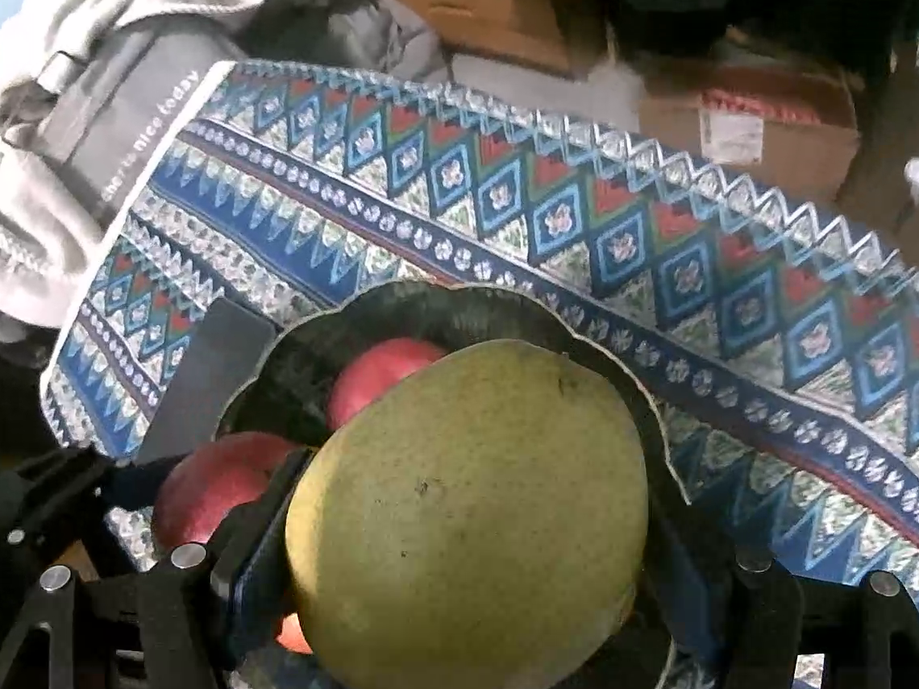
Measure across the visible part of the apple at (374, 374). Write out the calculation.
Physical size ~ 5.1 cm
Edge pixels: (327, 407), (423, 341)
Apparent size = sqrt((423 - 327)**2 + (407 - 341)**2) = 116 px
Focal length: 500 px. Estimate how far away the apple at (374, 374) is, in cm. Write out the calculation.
Distance = focal length * physical size / apparent size = 500 * 5.1 / 116 = 22.0 cm
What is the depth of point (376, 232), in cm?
30.1
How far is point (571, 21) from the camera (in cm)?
60.2
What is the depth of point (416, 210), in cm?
29.3
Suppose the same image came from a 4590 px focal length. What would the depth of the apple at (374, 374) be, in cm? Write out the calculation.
Distance = focal length * physical size / apparent size = 4590 * 5.1 / 116 = 201.8 cm
